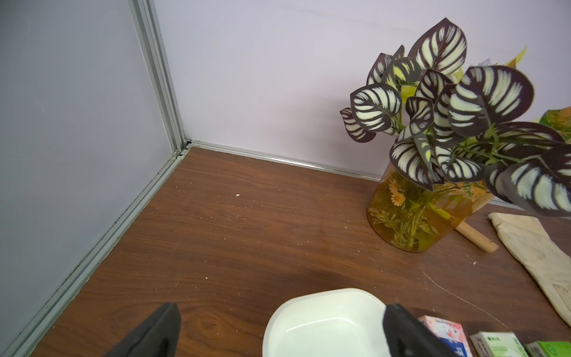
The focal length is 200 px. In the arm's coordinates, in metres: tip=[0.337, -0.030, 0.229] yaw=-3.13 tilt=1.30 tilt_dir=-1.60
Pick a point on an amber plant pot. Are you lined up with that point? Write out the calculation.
Amber plant pot: pixel (413, 214)
Spot straight below the gripper: below the picture
Error right in the picture ≈ 0.250 m
Error up in the picture ≈ 0.202 m
Picture right, in the arm's axes = (cos(yaw), sin(yaw)) = (cos(-3.13), sin(-3.13)) = (-1.000, -0.012)
Picture up, in the arm's axes = (-sin(yaw), cos(yaw)) = (0.012, -1.000)
Move = error right · picture right + error up · picture up = 0.250 · (-1.000, -0.012) + 0.202 · (0.012, -1.000) = (-0.248, -0.205) m
New position = tip + move = (0.337, -0.030) + (-0.248, -0.205) = (0.089, -0.235) m
Length of the move = √((-0.248)² + (-0.205)²) = 0.322 m
Lined up (within 0.02 m)? 0.322 ≥ 0.02, so no
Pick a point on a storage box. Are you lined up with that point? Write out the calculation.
Storage box: pixel (449, 331)
Spot straight below the gripper: below the picture
Error right in the picture ≈ 0.260 m
Error up in the picture ≈ 0.048 m
Picture right, in the arm's axes = (cos(yaw), sin(yaw)) = (cos(-3.13), sin(-3.13)) = (-1.000, -0.012)
Picture up, in the arm's axes = (-sin(yaw), cos(yaw)) = (0.012, -1.000)
Move = error right · picture right + error up · picture up = 0.260 · (-1.000, -0.012) + 0.048 · (0.012, -1.000) = (-0.259, -0.051) m
New position = tip + move = (0.337, -0.030) + (-0.259, -0.051) = (0.078, -0.081) m
Length of the move = √((-0.259)² + (-0.051)²) = 0.264 m
Lined up (within 0.02 m)? 0.264 ≥ 0.02, so no
